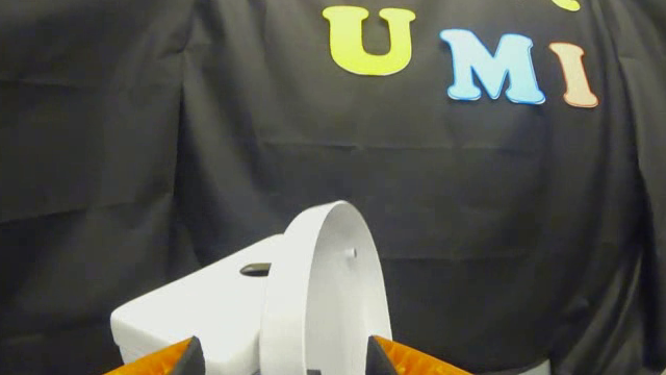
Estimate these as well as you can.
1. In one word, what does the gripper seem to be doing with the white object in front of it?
Grasping
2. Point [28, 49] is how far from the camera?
about 52.4 cm
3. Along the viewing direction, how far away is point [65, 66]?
about 63.5 cm
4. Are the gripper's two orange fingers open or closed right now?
They are open.
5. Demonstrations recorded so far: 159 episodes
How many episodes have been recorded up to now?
So far, 159 episodes have been recorded.
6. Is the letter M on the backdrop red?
No, it's blue.
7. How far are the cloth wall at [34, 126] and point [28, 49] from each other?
about 24.5 cm
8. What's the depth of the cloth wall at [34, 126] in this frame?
about 57.4 cm
